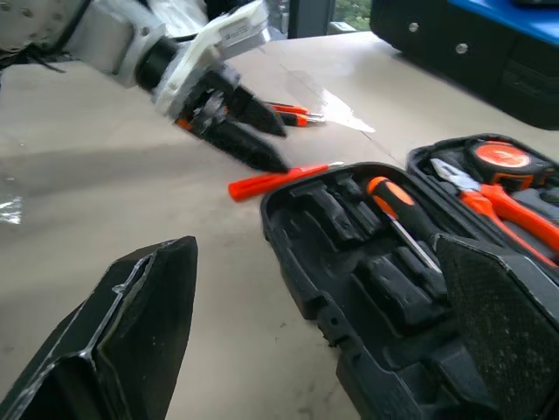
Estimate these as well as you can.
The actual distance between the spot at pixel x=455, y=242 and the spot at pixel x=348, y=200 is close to 19.2 centimeters.
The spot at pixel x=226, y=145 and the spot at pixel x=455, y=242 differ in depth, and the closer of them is the spot at pixel x=455, y=242.
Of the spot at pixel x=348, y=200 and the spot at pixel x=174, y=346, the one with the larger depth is the spot at pixel x=348, y=200.
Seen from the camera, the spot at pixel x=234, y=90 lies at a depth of 28.5 centimeters.
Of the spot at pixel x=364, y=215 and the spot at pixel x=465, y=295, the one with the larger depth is the spot at pixel x=364, y=215.
